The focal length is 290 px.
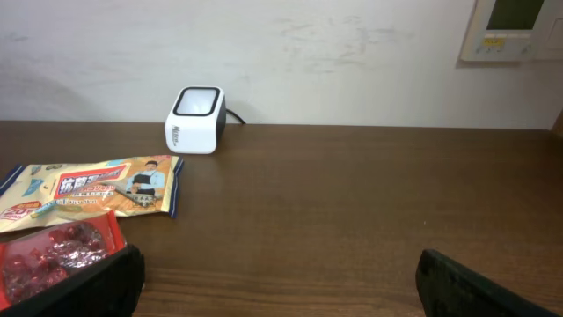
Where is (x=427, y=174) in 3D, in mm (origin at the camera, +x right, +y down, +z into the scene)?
(239, 27, 458)

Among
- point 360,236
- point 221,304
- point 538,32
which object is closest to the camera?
point 221,304

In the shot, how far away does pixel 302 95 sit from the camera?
603mm

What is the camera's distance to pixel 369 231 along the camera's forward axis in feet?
1.137

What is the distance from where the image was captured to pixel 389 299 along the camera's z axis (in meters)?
0.268

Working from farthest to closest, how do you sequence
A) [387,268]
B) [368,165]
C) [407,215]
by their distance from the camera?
[368,165], [407,215], [387,268]

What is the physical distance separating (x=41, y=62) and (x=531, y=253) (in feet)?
2.864

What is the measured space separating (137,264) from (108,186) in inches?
12.26

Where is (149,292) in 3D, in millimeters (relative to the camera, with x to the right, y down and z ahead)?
(-124, 129, 272)

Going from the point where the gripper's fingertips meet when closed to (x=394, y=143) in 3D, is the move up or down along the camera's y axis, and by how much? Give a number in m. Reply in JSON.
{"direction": "up", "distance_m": 0.064}

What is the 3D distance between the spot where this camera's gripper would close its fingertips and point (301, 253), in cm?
23.3

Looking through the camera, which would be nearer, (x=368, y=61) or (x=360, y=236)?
(x=360, y=236)

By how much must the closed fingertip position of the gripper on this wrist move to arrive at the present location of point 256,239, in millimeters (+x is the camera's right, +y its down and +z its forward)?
(-26, 60, 239)

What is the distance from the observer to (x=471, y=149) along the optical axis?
536 millimetres

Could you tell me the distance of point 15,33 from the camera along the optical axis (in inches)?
21.99

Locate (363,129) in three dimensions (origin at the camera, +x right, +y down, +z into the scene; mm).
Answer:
(181, -60, 610)

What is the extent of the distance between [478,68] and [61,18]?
0.820 metres

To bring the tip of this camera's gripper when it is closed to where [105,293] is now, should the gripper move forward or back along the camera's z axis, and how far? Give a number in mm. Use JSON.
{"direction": "back", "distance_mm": 20}

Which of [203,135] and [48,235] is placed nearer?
[48,235]

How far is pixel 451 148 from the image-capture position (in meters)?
0.539

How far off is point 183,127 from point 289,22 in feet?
0.906

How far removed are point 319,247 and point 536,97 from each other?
60.1 centimetres

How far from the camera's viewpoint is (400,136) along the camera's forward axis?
0.580 m

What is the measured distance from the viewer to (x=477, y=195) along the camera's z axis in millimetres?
412

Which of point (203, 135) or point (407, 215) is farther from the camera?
point (203, 135)

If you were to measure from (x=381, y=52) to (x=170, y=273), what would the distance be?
0.520 meters

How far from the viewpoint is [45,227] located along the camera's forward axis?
34.1 centimetres
